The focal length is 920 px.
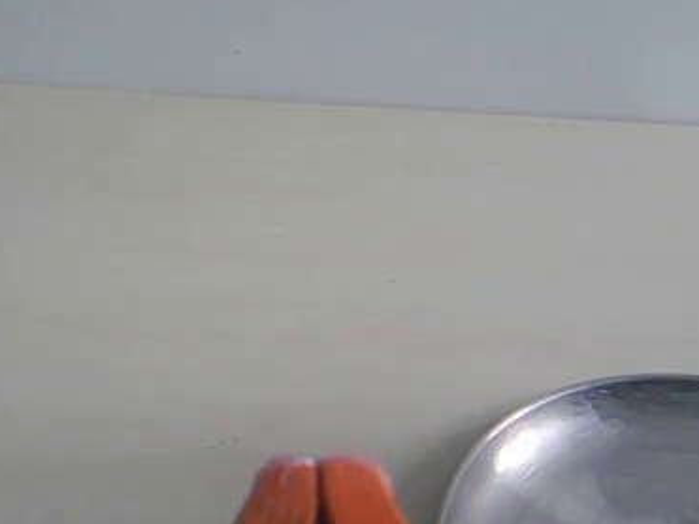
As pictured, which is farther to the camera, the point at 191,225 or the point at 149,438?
the point at 191,225

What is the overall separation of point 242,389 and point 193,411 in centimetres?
2.5

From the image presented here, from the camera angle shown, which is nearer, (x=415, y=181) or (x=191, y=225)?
(x=191, y=225)

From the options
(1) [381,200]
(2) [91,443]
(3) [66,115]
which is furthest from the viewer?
(3) [66,115]

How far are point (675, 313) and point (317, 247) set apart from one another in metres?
0.19

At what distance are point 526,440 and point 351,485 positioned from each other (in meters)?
0.29

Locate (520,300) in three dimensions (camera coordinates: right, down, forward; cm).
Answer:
(8.9, 2.0, 48.5)

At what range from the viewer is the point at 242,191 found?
0.56 metres

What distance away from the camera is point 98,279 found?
0.47m

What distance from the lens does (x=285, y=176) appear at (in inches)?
22.78

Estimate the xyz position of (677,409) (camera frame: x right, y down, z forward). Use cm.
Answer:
(14.2, 6.4, 40.8)

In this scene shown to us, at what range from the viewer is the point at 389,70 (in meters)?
0.67

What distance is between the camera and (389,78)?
2.197ft

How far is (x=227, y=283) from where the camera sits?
1.555ft

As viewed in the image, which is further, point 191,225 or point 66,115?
point 66,115

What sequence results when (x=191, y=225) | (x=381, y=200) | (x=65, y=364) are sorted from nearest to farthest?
(x=65, y=364) → (x=191, y=225) → (x=381, y=200)

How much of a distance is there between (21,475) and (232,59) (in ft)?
1.25

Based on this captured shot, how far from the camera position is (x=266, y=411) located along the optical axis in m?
0.40

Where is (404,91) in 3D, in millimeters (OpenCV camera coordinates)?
(39, -123, 676)

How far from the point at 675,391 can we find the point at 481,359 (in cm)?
8.5

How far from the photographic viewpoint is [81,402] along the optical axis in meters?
0.39

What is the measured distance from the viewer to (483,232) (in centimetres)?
54.0

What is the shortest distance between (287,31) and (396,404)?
332mm
